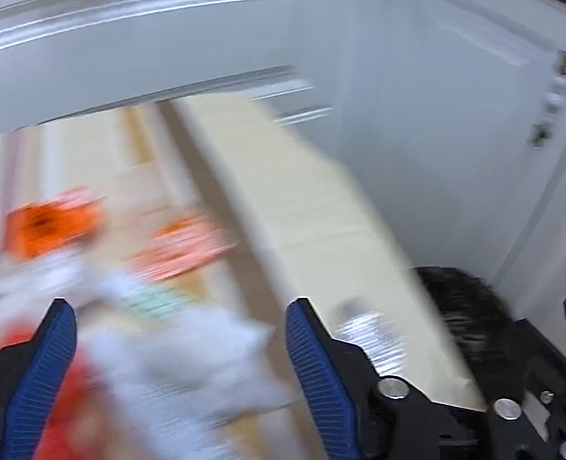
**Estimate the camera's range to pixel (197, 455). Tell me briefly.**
Pixel (197, 455) appears at a camera distance of 14.4 cm.

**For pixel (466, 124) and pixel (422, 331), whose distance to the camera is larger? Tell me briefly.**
Of pixel (466, 124) and pixel (422, 331), the camera is farther from pixel (466, 124).

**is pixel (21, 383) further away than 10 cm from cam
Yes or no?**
no

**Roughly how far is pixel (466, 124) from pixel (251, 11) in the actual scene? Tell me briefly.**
The direct distance between pixel (466, 124) and pixel (251, 11) works out to 33.8 cm.

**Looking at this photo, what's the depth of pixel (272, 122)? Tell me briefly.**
Pixel (272, 122) is at a depth of 37.0 cm.

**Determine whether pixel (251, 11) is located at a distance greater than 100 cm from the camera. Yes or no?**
no

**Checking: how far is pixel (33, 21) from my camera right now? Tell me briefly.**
The camera sees pixel (33, 21) at a depth of 36.5 cm.

